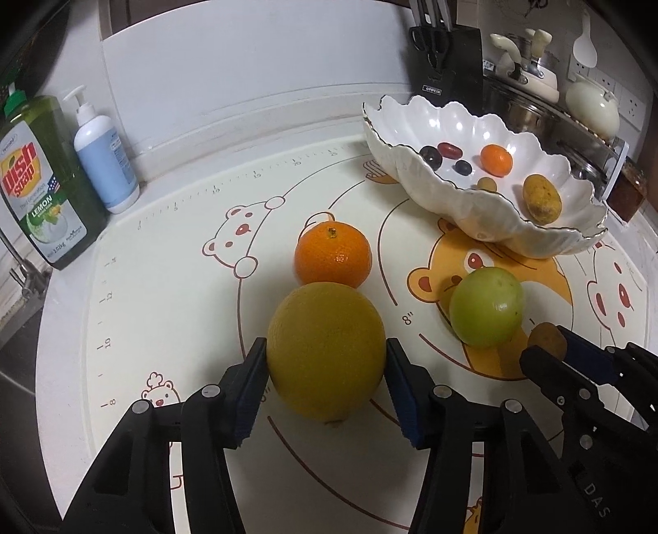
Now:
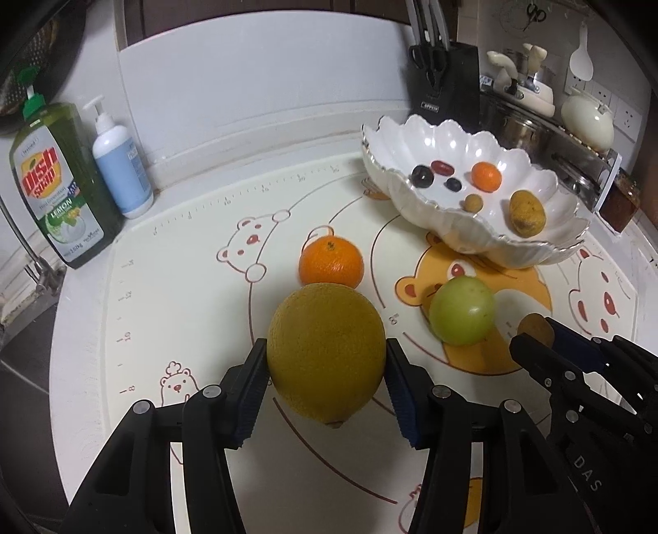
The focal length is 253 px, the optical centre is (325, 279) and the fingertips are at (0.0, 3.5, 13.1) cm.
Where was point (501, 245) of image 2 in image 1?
[527, 231]
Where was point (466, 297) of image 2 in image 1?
[494, 291]
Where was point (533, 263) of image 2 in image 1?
[557, 252]
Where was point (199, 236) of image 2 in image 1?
[184, 228]
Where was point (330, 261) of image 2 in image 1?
[332, 251]
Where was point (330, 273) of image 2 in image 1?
[331, 266]
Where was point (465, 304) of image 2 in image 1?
[493, 300]
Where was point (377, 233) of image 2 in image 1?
[384, 219]
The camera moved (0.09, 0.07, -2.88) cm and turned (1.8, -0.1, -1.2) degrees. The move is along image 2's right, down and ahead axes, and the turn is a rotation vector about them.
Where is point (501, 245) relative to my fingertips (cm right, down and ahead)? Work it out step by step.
Same point in image 1: (527, 231)
Lens distortion: too large to triangulate
Depth ≈ 15.2 cm
Right of the camera ≈ 12.9 cm
Down from the camera ≈ -2.4 cm
From the fingertips = (right, down, depth) − fingertips = (12.9, -2.4, 15.2) − (0.0, 3.5, 13.1) = (12.9, -5.9, 2.1) cm
Between the fingers? no
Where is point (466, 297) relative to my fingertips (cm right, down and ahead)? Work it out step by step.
Same point in image 1: (494, 291)
Lens distortion: too large to triangulate
Depth ≈ 14.0 cm
Right of the camera ≈ 8.8 cm
Down from the camera ≈ 1.1 cm
From the fingertips = (right, down, depth) − fingertips = (8.8, 1.1, 14.0) − (0.0, 3.5, 13.1) = (8.8, -2.4, 0.9) cm
Between the fingers? no
